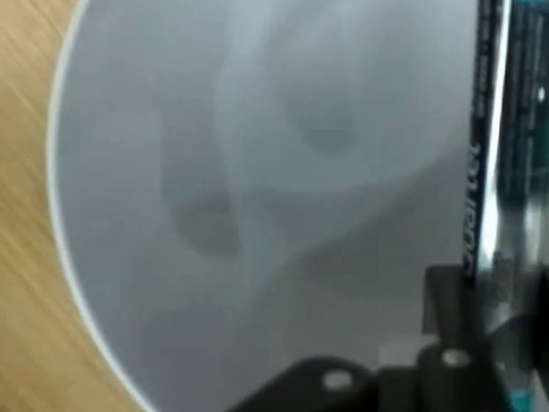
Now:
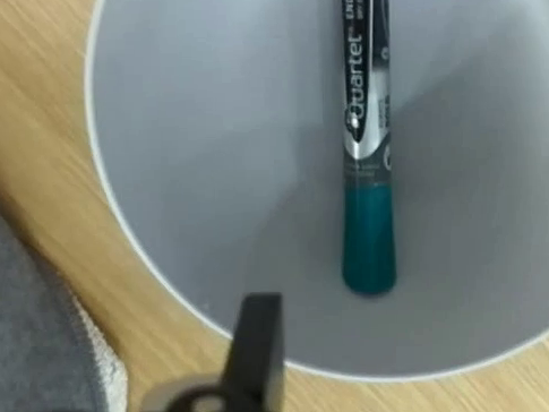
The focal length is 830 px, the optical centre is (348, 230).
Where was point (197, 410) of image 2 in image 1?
on the gripper
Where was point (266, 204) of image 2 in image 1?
[252, 291]
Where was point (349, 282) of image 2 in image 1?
hidden
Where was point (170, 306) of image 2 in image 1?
out of view
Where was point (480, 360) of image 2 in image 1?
out of view
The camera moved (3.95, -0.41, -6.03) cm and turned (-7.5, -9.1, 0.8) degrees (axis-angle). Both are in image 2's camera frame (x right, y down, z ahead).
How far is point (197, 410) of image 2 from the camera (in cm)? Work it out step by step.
Match in image 1: it moves with the camera, so can't triangulate
Estimated depth ≈ 11.3 cm
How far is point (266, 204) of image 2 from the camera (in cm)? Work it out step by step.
Match in image 1: (252, 291)
Lens distortion: small
With the camera's turn undone = (252, 291) rotated by (7.5, 9.1, -0.8) degrees = (385, 182)
Disparity in x = 385 - 266 = 119 px
Pixels from centre = 385 - 348 = 37 px
Depth = (focal length · move right - pixels from centre · move ahead) / disparity = (830 · 3.95 - 37 · (-6.03)) / 119 = (3278.5 - (-223.11)) / 119 = 3501.61 / 119 = 29.4 cm
